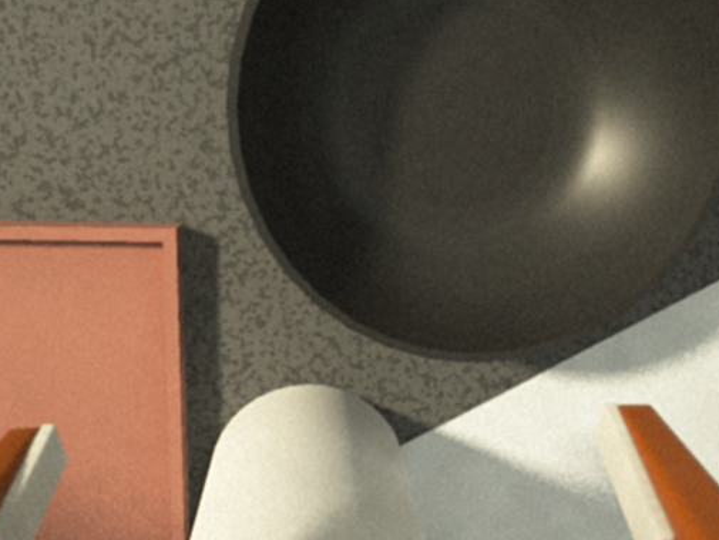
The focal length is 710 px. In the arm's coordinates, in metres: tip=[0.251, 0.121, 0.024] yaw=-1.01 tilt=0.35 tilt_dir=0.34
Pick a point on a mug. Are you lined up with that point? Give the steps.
Mug: pixel (308, 512)
Going straight down, the gripper lands at: (320, 306)
Offset right in the picture ≈ -0.006 m
Offset up in the picture ≈ -0.041 m
Picture right, in the arm's axes = (cos(yaw), sin(yaw)) = (cos(-1.01), sin(-1.01)) = (0.532, -0.847)
Picture up, in the arm's axes = (-sin(yaw), cos(yaw)) = (0.847, 0.532)
Move = offset right × picture right + offset up × picture up = -0.006 × (0.532, -0.847) + (-0.041) × (0.847, 0.532) = (-0.038, -0.017) m
Target = tip + move = (0.251, 0.121) + (-0.038, -0.017) = (0.213, 0.104) m
Length of the move = √((-0.038)² + (-0.017)²) = 0.042 m
Lined up (within 0.02 m)? 0.042 ≥ 0.02, so no
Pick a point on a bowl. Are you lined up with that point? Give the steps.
Bowl: pixel (483, 124)
Going straight down, the gripper lands at: (320, 306)
Offset right in the picture ≈ 0.059 m
Offset up in the picture ≈ 0.049 m
Picture right, in the arm's axes = (cos(yaw), sin(yaw)) = (cos(-1.01), sin(-1.01)) = (0.532, -0.847)
Picture up, in the arm's axes = (-sin(yaw), cos(yaw)) = (0.847, 0.532)
Move = offset right × picture right + offset up × picture up = 0.059 × (0.532, -0.847) + 0.049 × (0.847, 0.532) = (0.073, -0.024) m
Target = tip + move = (0.251, 0.121) + (0.073, -0.024) = (0.324, 0.097) m
Length of the move = √(0.073² + (-0.024)²) = 0.077 m
Lined up (within 0.02 m)? 0.077 ≥ 0.02, so no
